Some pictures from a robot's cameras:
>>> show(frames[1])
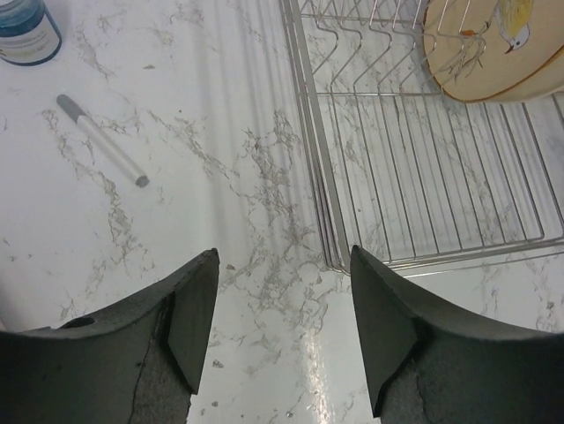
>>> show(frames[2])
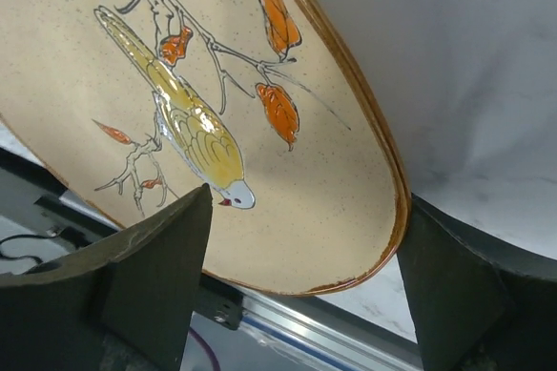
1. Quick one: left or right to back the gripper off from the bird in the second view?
right
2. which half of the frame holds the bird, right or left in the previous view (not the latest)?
right
